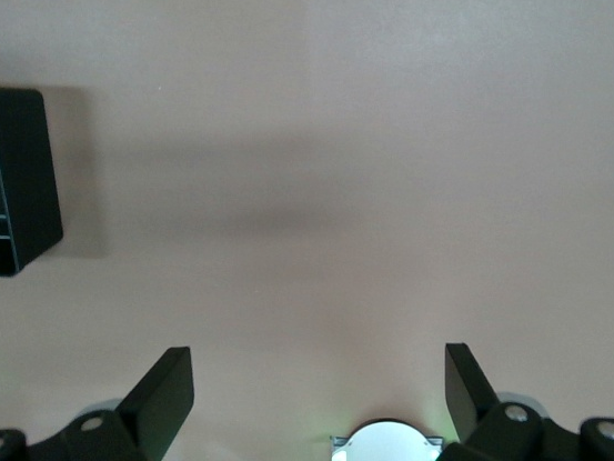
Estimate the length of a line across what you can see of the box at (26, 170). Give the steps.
True size ~ 22.9 cm
Endpoints: (26, 89), (26, 264)
Size in the image = 264 - 89 = 175 px
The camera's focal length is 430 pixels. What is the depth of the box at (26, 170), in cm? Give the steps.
Depth = focal length * true size / size in the image = 430 * 22.9 / 175 = 56.3 cm
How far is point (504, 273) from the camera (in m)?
0.629
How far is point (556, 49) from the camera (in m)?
0.543
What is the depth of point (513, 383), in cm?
68.0
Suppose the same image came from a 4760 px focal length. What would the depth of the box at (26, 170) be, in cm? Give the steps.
Depth = focal length * true size / size in the image = 4760 * 22.9 / 175 = 622.9 cm
